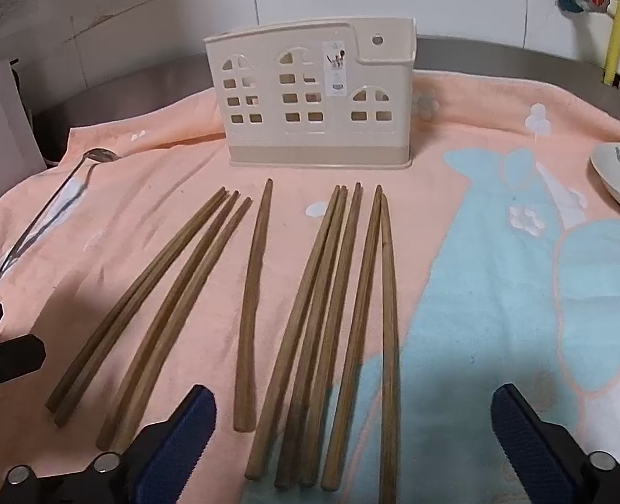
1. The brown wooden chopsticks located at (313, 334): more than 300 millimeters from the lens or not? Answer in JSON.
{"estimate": false}
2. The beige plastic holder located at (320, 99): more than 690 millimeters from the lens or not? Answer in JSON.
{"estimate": false}
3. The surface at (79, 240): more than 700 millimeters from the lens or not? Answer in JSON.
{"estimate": false}
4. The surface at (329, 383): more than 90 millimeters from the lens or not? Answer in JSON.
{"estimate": true}
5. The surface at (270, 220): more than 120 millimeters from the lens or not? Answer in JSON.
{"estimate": true}
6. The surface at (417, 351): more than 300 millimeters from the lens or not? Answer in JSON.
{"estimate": false}
